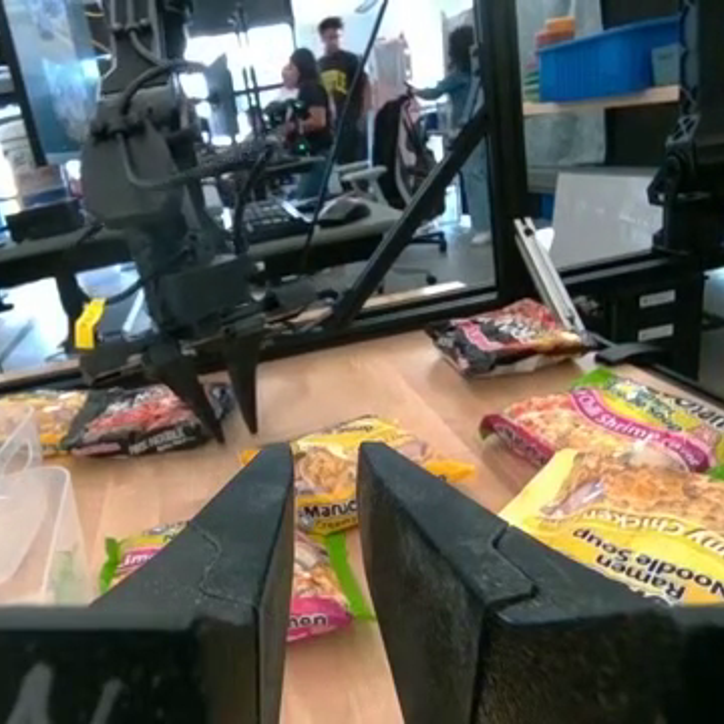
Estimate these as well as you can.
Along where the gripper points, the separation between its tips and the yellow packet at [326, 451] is 0.279 meters.
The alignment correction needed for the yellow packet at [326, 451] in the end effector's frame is 0.025 meters to the right and 0.138 meters down.
